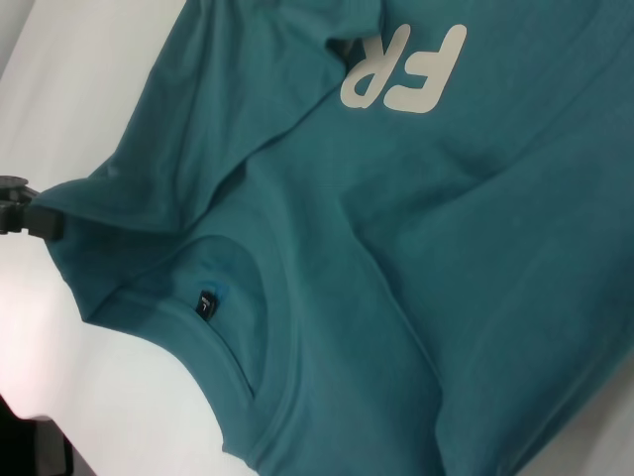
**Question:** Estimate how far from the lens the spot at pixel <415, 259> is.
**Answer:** 27.1 centimetres

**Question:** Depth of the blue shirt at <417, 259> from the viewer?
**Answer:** 27.1 centimetres

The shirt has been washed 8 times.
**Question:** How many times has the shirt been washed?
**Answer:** The shirt has been washed 8 times.

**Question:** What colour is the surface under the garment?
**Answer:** The surface is white.

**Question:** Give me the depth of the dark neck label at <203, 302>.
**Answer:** 36.6 centimetres

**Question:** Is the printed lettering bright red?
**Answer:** No, the lettering is a pale off-white.

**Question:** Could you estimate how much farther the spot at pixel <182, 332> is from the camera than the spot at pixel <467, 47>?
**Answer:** 7.9 centimetres

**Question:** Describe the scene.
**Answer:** A rumpled teal shirt lies on a plain white surface, with its neckline and a small dark neck label showing. Part of some printed lettering is visible near the top. Dark gripper parts show at the left edge, one of them at the edge of the fabric.

